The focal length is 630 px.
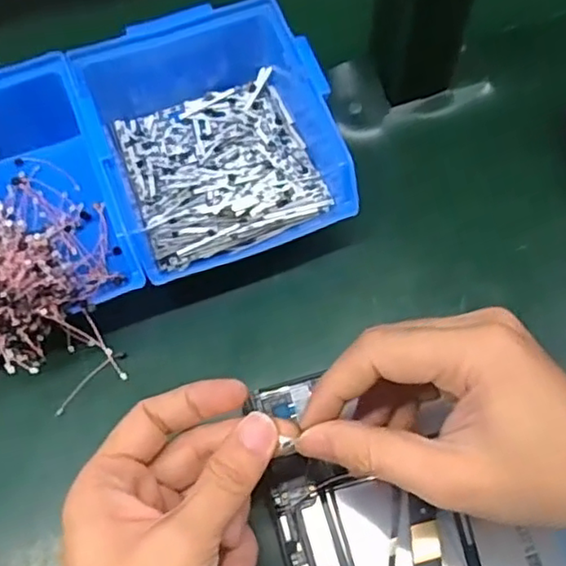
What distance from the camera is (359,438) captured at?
0.807 ft

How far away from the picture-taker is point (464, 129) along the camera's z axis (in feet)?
1.35

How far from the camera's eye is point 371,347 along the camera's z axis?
0.772 feet

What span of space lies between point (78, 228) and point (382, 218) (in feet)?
0.60

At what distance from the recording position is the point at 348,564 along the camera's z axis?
0.30m

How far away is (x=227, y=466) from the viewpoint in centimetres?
24.6

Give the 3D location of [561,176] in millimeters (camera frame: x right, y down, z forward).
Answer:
(174, -66, 387)

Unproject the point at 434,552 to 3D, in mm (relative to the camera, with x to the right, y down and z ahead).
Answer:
(75, 134, 297)

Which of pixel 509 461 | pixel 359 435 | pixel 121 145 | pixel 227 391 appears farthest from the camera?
pixel 121 145

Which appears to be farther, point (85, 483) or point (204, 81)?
point (204, 81)

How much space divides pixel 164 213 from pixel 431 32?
0.617 feet

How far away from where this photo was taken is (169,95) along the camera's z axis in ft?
1.37

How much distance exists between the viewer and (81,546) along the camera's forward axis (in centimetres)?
23.4

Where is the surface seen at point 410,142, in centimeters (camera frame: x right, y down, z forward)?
(8.3, -9.0, 41.0)

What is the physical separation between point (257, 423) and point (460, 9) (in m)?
0.26

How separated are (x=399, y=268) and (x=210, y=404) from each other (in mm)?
162

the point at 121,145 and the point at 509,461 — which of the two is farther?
the point at 121,145

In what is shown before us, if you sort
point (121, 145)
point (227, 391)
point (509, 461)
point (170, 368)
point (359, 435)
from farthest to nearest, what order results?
point (121, 145) > point (170, 368) > point (227, 391) > point (359, 435) > point (509, 461)

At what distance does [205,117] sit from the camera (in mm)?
412

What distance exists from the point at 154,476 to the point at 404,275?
0.627 ft

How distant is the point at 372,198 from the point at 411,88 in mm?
72

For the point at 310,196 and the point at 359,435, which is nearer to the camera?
the point at 359,435

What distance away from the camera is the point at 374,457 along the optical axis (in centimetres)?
24.2
